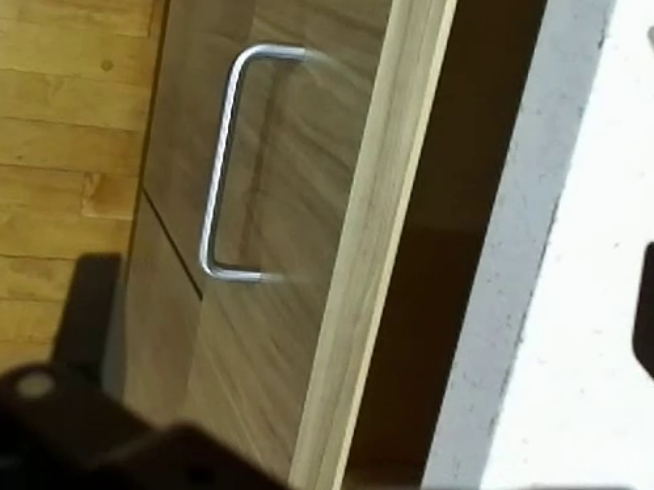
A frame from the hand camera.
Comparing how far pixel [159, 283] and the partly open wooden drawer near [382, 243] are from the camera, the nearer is the partly open wooden drawer near [382, 243].
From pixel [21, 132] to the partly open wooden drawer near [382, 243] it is 0.837 m.
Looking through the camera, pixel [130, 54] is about 1.104 m away.
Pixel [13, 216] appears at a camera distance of 1.125 m.
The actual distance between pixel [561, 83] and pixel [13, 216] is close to 0.921 m.
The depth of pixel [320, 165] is 0.383 m.
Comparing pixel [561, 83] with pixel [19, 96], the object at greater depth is pixel [19, 96].
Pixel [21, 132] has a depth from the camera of 1.091 m.
